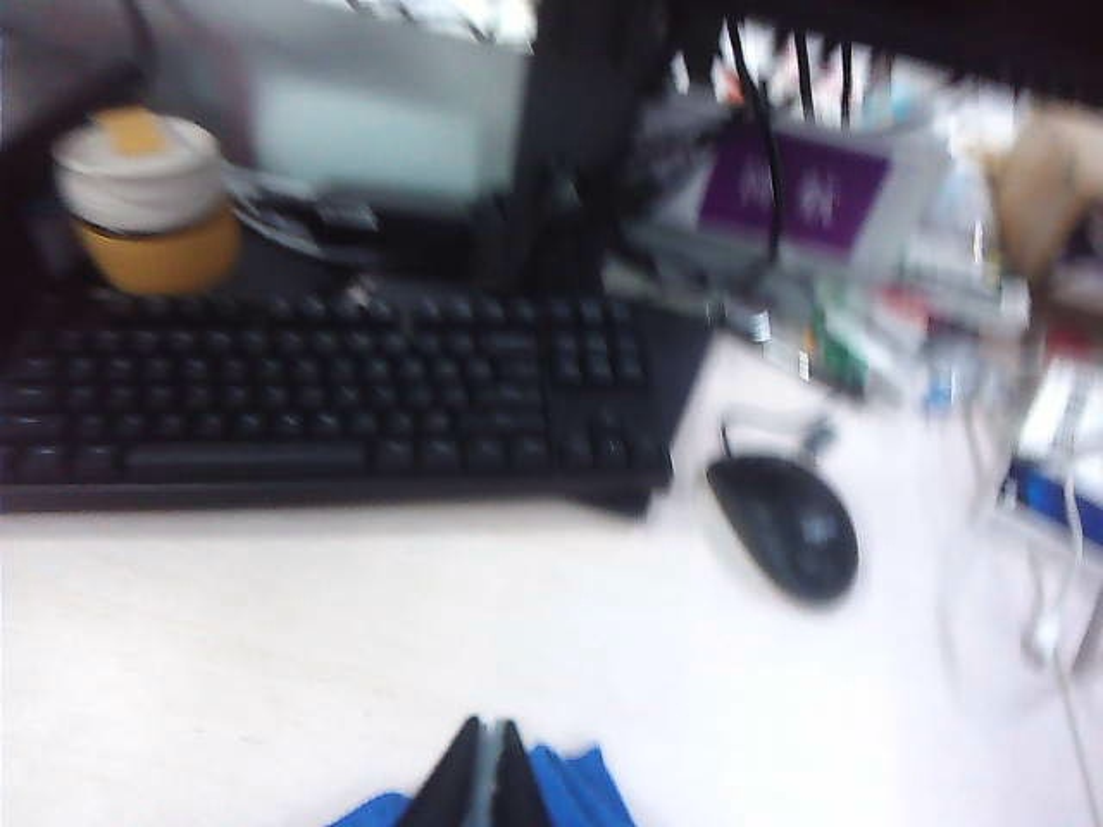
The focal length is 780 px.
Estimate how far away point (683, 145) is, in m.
0.513
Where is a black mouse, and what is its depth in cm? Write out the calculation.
Location: (785, 524)
Opposite edges: (747, 457), (841, 593)
Span in pixels = √((841 - 747)² + (593 - 457)²) = 165 px
Real span ≈ 9.1 cm
Depth = focal length · real span / span in pixels = 780 · 9.1 / 165 = 43.0 cm
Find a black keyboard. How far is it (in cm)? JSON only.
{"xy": [328, 404], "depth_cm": 43.0}
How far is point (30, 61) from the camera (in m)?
0.533
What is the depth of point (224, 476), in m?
0.400
